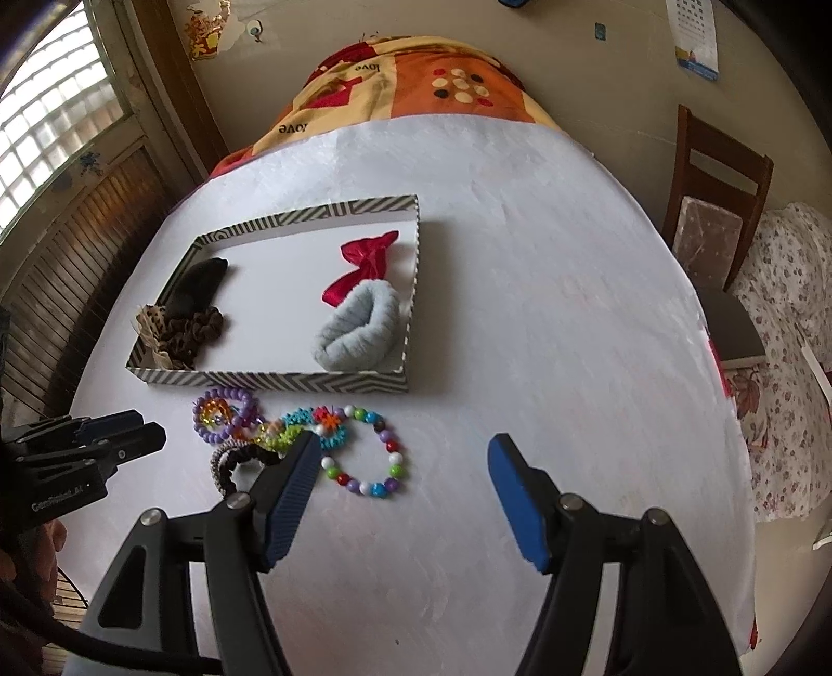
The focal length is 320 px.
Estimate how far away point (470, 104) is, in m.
0.394
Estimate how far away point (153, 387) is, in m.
0.286
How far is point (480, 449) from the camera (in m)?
0.213
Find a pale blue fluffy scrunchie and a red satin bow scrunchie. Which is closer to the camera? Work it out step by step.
Pale blue fluffy scrunchie: at (356, 336), depth ≈ 22.3 cm
Red satin bow scrunchie: at (371, 261), depth ≈ 27.8 cm
Comparison: 22.3 < 27.8
Answer: pale blue fluffy scrunchie
